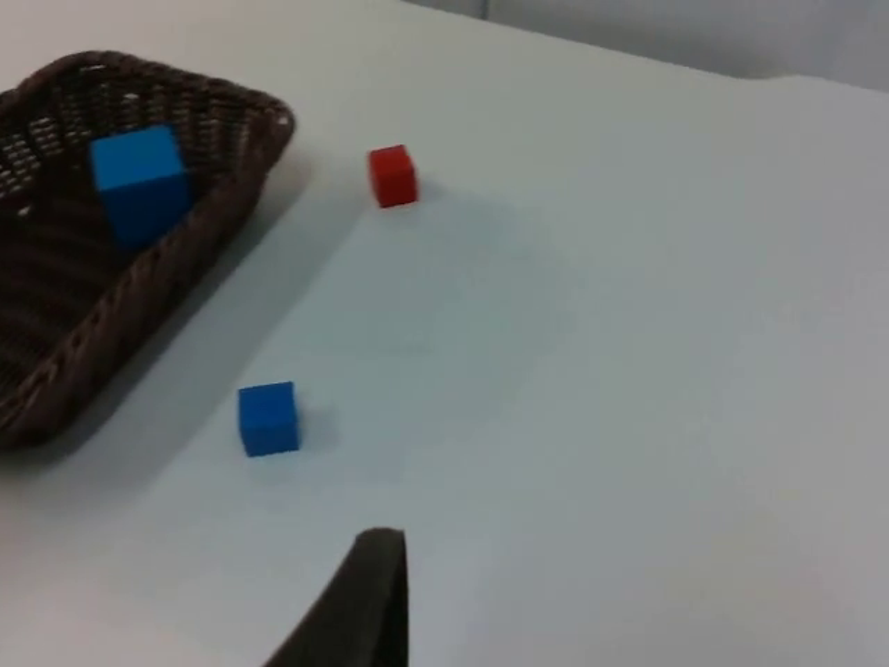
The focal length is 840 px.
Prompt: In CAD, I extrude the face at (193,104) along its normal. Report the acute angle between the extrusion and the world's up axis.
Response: about 76 degrees

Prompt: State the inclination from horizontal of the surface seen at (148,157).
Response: about 2 degrees

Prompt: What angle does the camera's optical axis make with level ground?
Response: about 47 degrees

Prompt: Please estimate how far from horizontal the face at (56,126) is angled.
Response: about 73 degrees

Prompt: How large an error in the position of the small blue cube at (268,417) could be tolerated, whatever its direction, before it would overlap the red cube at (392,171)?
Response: about 18.7 cm

